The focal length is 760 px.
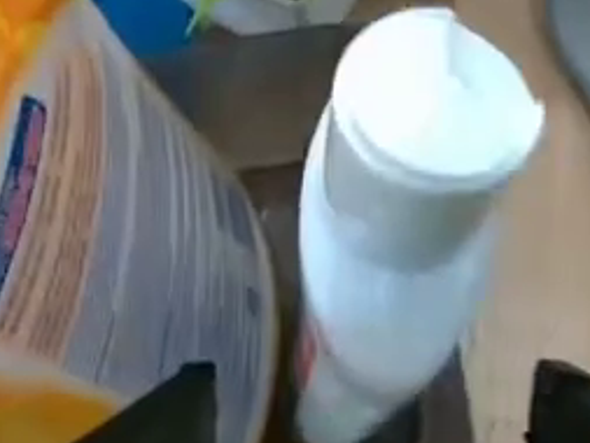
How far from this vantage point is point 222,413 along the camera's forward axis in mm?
199

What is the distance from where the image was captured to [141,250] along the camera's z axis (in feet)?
0.520

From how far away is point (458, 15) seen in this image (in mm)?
288

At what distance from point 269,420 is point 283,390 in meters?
0.013

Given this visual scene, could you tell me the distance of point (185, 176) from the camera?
7.44 inches

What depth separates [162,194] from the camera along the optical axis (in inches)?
6.77

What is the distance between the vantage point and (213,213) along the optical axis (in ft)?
0.654

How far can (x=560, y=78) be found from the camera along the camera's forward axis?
0.279 meters

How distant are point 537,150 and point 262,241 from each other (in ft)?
0.353

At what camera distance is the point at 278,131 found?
27.8 centimetres

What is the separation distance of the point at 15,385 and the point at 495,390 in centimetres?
17.4

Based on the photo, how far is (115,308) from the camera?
0.149 metres

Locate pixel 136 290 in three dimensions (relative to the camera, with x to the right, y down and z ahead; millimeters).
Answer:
(-33, 14, 157)

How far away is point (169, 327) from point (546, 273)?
148mm

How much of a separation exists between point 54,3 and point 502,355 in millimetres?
183

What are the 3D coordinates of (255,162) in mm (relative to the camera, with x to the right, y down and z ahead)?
(-14, -21, 279)

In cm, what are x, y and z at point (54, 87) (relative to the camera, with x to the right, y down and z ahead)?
(-4.3, -2.4, 13.9)

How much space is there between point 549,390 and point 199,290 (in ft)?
0.338
